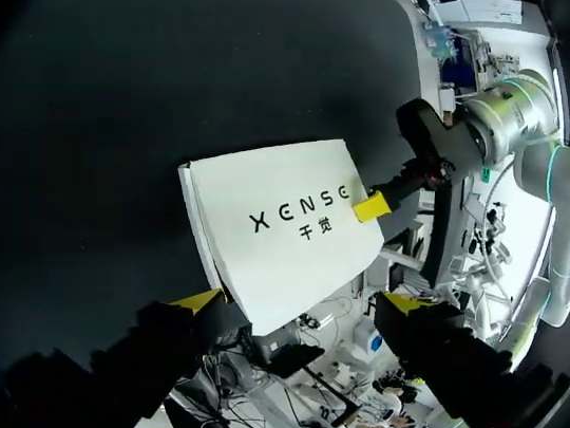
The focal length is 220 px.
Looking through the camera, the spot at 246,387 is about 845 millimeters away.
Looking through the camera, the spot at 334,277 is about 209 millimeters away.
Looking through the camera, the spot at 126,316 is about 182 millimeters away.
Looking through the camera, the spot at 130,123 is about 156 millimeters away.
